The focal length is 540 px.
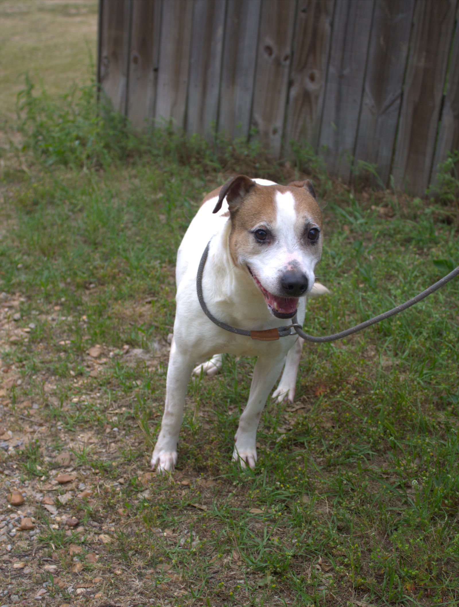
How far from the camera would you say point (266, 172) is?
17.6 ft

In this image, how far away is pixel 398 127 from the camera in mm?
5027

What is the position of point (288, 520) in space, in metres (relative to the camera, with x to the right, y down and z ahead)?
(0.28, 1.04, 2.61)

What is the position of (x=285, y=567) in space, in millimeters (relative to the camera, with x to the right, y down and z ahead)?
(239, 1137, 2346)

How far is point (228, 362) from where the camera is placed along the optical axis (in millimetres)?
3557

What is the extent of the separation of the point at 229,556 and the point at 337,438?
0.96 m

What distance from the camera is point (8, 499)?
2.64m

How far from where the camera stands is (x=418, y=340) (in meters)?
3.61

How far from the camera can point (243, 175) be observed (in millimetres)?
2309

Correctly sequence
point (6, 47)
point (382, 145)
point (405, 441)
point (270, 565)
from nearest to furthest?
point (270, 565) → point (405, 441) → point (382, 145) → point (6, 47)

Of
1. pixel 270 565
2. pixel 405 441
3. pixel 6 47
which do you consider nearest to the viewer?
pixel 270 565

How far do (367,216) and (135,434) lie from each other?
10.0 feet

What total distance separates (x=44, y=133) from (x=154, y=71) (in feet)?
4.69

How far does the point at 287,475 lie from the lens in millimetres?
2848

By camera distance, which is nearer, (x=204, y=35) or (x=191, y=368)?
(x=191, y=368)

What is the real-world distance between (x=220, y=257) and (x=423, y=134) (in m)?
3.30

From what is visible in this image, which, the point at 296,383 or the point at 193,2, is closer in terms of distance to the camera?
the point at 296,383

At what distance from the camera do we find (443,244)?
455cm

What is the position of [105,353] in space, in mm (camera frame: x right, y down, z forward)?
(-843, 341, 3693)

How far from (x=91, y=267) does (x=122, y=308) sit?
64 centimetres

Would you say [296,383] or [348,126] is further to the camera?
[348,126]

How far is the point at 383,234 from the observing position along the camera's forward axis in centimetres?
484

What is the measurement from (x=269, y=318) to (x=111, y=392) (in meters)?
1.33
